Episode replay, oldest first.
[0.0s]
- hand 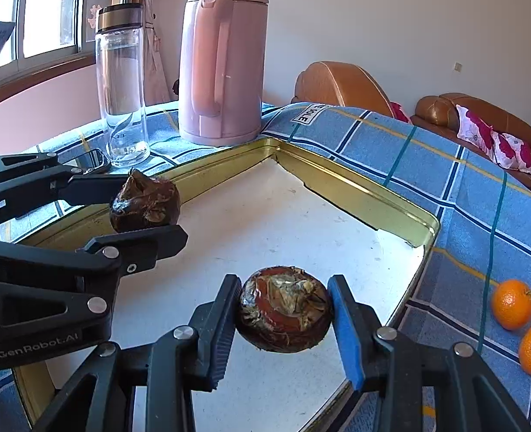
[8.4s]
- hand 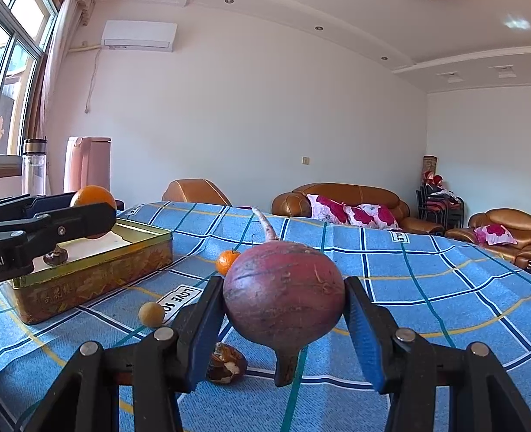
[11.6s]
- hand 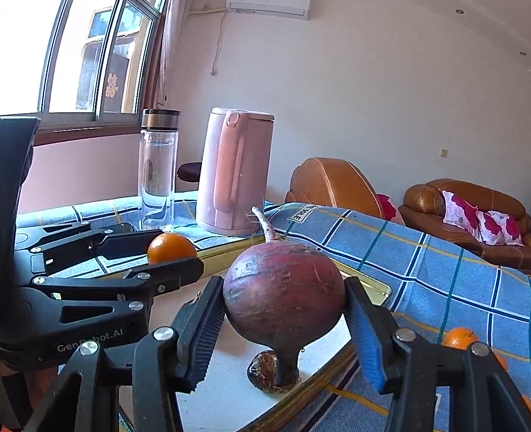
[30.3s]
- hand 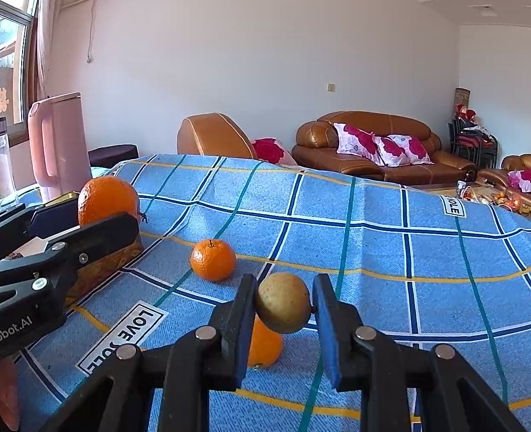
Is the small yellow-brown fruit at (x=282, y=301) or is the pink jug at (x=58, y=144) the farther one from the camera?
The pink jug
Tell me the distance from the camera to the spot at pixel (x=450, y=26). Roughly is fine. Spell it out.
Two thousand six hundred thirty-nine millimetres
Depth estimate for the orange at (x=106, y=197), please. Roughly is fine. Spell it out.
One hundred twenty-seven millimetres
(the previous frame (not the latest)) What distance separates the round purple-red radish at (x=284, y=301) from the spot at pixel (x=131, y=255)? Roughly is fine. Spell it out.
One hundred thirty-nine millimetres
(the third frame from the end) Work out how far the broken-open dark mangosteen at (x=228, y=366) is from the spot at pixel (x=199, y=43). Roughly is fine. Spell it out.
Three thousand forty-six millimetres
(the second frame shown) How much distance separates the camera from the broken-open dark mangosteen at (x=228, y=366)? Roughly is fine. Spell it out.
One hundred seventy millimetres
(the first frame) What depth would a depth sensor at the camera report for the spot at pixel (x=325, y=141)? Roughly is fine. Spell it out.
Three hundred fifty-five millimetres
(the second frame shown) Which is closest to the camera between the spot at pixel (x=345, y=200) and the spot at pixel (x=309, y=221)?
The spot at pixel (x=309, y=221)
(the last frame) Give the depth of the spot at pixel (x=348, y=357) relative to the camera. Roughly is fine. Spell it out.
Sixty-nine millimetres
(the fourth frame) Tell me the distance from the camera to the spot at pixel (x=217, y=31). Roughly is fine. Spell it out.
Two thousand seventy-two millimetres
